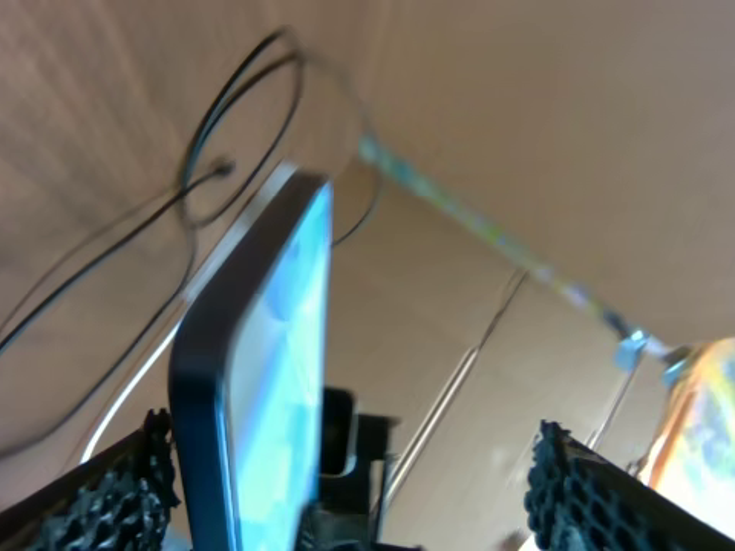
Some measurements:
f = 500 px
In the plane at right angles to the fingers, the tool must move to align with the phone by 1.5 centimeters to the left and 3.1 centimeters up.
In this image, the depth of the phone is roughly 7.1 centimeters.
